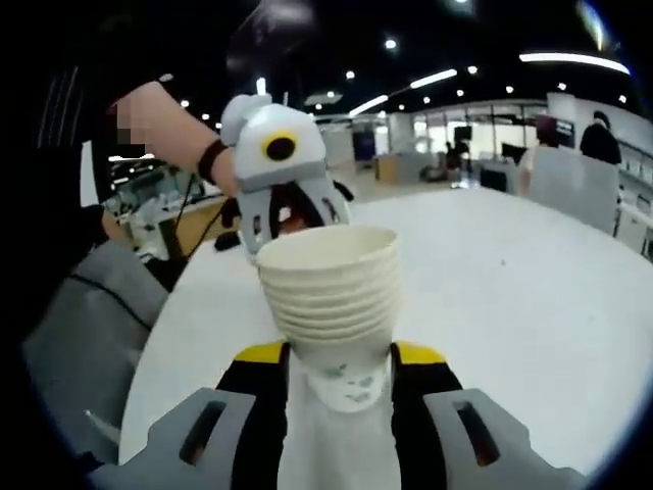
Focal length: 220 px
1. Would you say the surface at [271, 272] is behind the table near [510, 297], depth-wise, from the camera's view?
No
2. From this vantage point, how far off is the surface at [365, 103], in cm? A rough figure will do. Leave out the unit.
504
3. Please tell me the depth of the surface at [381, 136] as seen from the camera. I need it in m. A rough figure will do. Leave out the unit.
5.04
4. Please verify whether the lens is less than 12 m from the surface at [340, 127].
Yes
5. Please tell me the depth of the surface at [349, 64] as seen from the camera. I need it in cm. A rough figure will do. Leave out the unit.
307
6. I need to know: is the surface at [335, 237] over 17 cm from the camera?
No
